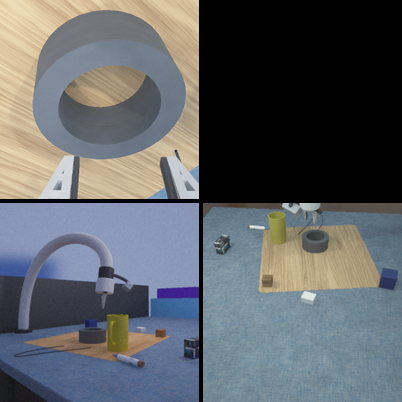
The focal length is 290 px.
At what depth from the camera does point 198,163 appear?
344 millimetres

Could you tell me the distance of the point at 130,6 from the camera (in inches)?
8.51

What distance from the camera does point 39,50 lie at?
0.231 m

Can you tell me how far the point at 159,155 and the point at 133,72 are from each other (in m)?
0.120

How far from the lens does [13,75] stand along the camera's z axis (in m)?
0.243

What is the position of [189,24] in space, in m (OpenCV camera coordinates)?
(0.070, -0.059, 0.230)

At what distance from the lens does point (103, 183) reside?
352 millimetres

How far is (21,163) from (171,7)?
21.8 cm

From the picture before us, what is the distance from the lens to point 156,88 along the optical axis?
0.723 ft

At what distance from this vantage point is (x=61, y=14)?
21.5 cm

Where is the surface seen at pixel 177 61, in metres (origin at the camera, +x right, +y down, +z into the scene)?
(0.067, -0.033, 0.251)

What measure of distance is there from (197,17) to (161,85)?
67 mm

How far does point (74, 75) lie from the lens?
0.192 m

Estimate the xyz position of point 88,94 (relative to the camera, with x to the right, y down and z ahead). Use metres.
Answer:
(-0.010, -0.005, 0.264)

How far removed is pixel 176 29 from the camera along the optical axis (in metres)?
0.232
